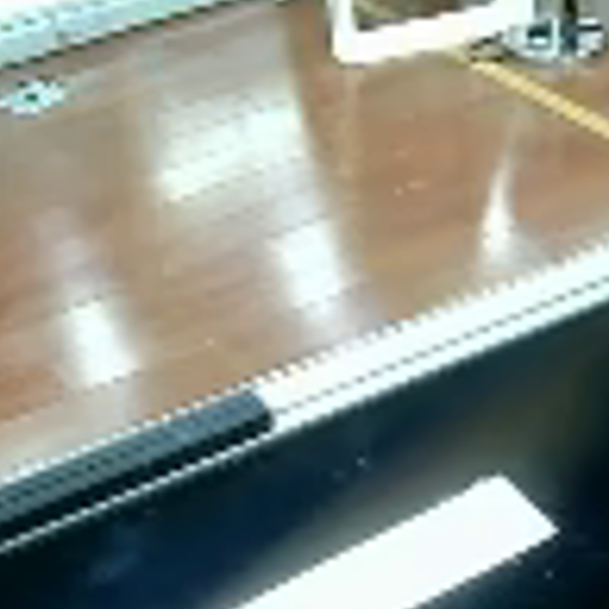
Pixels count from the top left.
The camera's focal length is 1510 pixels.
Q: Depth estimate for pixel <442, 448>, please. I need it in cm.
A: The camera is 112.7cm from pixel <442, 448>.
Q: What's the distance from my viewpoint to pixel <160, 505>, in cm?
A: Somewhere near 106.6cm.
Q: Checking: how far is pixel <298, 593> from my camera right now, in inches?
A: It's roughly 39.1in from the lens.
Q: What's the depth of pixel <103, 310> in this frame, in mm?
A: 2415mm.
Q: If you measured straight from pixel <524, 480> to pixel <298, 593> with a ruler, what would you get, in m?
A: Best guess: 0.216m.
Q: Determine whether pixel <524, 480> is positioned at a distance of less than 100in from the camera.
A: yes
